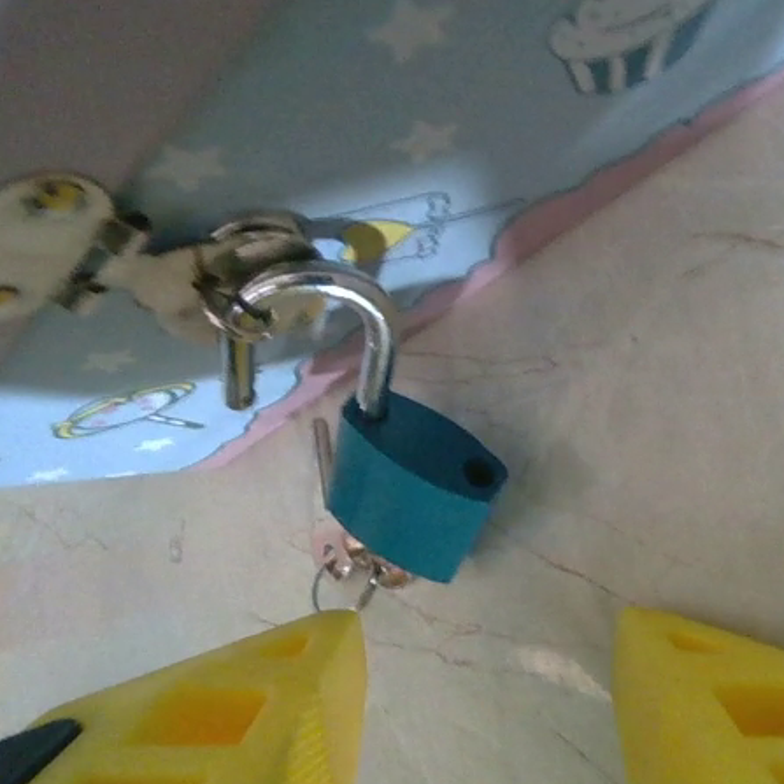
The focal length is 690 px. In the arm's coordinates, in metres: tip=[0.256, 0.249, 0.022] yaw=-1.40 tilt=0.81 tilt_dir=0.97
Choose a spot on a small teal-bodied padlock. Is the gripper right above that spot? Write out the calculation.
Small teal-bodied padlock: at (416, 483)
Spot straight below the gripper: (538, 623)
Gap right in the picture ≈ -0.006 m
Gap up in the picture ≈ 0.021 m
Picture right, in the arm's axes = (cos(yaw), sin(yaw)) = (cos(-1.40), sin(-1.40)) = (0.170, -0.985)
Picture up, in the arm's axes = (-sin(yaw), cos(yaw)) = (0.985, 0.170)
Move = gap right * picture right + gap up * picture up = -0.006 * (0.170, -0.985) + 0.021 * (0.985, 0.170) = (0.020, 0.009) m
Goal = tip + move = (0.256, 0.249) + (0.020, 0.009) = (0.276, 0.258) m
Length of the move = sqrt(0.020^2 + 0.009^2) = 0.022 m
Lined up (within 0.02 m)? 0.022 >= 0.02, so no
